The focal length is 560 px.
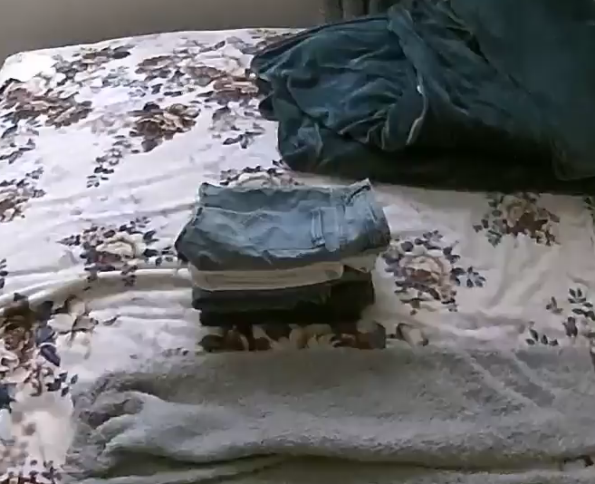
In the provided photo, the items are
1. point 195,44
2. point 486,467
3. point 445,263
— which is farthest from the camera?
point 195,44

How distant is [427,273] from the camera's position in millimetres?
1178

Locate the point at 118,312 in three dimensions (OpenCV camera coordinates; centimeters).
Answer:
(-35.8, 13.3, 106.3)

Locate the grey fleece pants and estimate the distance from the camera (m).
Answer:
(350, 480), 0.831 m

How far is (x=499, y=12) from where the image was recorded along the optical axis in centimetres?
151.8

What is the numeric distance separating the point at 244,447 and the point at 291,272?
308 mm

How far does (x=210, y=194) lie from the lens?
42.66 inches

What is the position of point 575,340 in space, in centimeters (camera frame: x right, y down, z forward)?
(59.9, 17.4, 106.7)

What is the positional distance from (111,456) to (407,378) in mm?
540

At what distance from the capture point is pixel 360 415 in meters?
0.914

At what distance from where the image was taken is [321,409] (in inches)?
36.16

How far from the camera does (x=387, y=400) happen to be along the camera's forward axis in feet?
3.089

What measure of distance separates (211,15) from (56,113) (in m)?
0.870

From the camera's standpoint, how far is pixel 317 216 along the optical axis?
104.9 centimetres

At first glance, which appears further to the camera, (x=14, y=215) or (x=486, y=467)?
(x=14, y=215)

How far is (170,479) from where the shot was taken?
2.643ft

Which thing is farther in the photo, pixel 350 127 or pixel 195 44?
pixel 195 44

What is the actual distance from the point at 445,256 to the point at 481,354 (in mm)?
274
